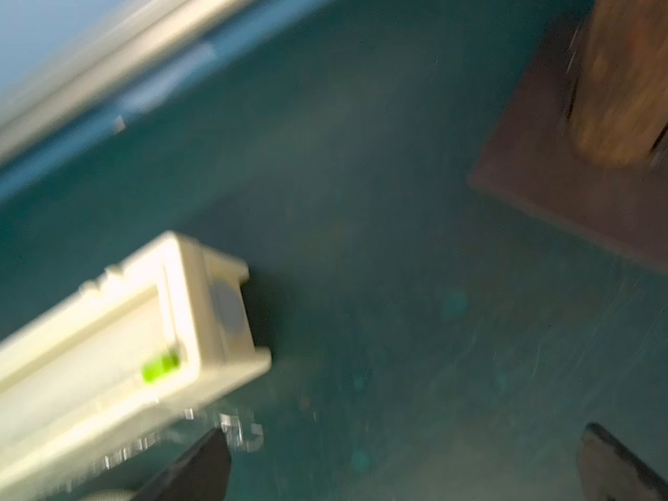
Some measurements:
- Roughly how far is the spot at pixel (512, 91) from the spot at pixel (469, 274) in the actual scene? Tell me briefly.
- Just about 14.2 cm.
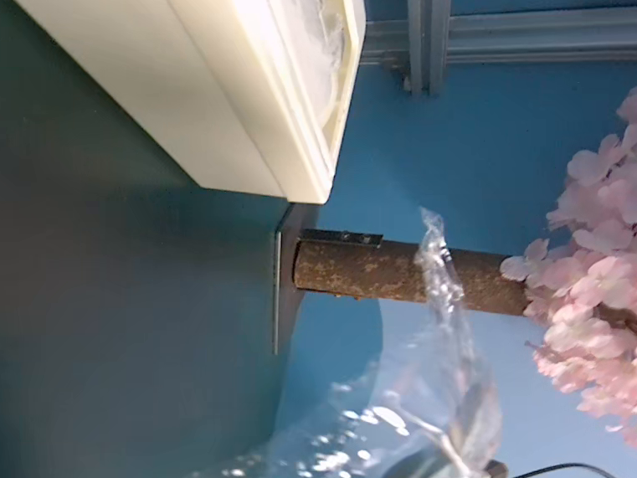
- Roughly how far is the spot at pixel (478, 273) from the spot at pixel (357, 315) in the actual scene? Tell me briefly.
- Just about 17.0 cm.
